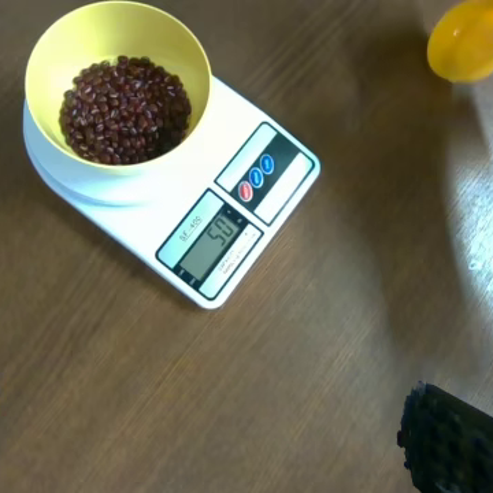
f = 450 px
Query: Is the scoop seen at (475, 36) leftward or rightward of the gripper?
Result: Right for the scoop seen at (475, 36).
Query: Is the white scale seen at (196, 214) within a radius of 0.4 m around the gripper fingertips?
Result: Yes
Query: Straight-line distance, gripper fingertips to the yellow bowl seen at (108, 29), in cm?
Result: Around 29.6 cm to the yellow bowl seen at (108, 29).
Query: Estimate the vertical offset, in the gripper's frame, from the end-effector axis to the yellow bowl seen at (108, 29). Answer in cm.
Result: The up/down offset of the yellow bowl seen at (108, 29) from the tool axis, in the gripper frame, is 7.3 cm up.
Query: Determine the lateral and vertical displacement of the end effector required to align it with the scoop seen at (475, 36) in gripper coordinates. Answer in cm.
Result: The in-plane displacement from the gripper axis to the scoop seen at (475, 36) amounts to 21.6 cm right and 6.9 cm up.
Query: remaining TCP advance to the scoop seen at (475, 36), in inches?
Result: 12.6 in forward.
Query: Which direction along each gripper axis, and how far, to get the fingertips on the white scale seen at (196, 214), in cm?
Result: Measured from the fingertips in the gripper's frame, the white scale seen at (196, 214) lies 0.6 cm left, 5.4 cm down and 24.2 cm forward.
